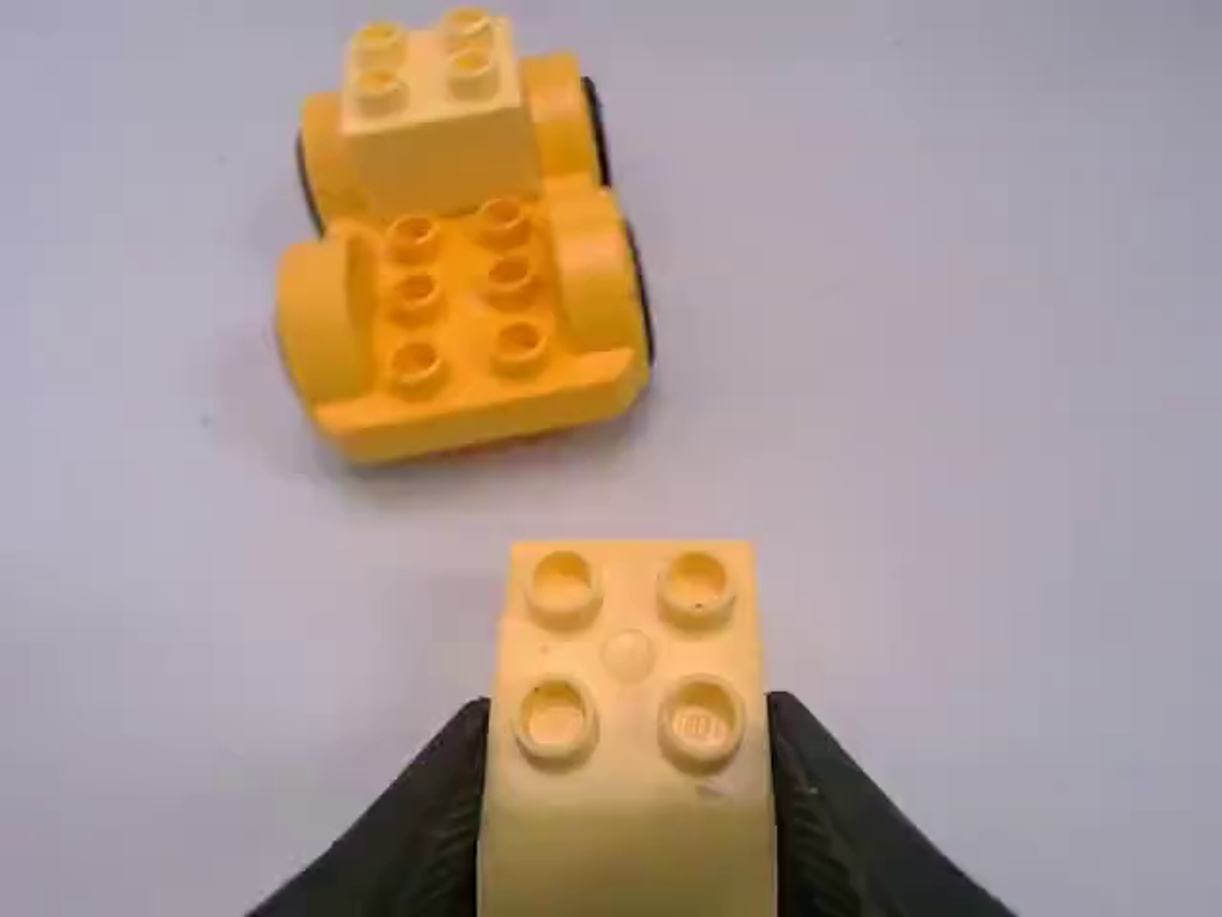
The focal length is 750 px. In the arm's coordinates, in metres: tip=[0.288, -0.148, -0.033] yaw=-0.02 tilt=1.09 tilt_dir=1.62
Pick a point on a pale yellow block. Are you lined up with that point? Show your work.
Pale yellow block: pixel (436, 125)
Where the gripper would land if lowered straight down: (631, 736)
Gap right in the image ≈ -0.028 m
Gap up in the image ≈ 0.094 m
Image right, in the arm's axes = (cos(yaw), sin(yaw)) = (cos(-0.02), sin(-0.02)) = (1.000, -0.020)
Image up, in the arm's axes = (-sin(yaw), cos(yaw)) = (0.020, 1.000)
Move = gap right × image right + gap up × image up = -0.028 × (1.000, -0.020) + 0.094 × (0.020, 1.000) = (-0.026, 0.095) m
Target = tip + move = (0.288, -0.148) + (-0.026, 0.095) = (0.262, -0.053) m
Length of the move = √((-0.026)² + 0.095²) = 0.098 m
Lined up (within 0.02 m)? 0.098 ≥ 0.02, so no
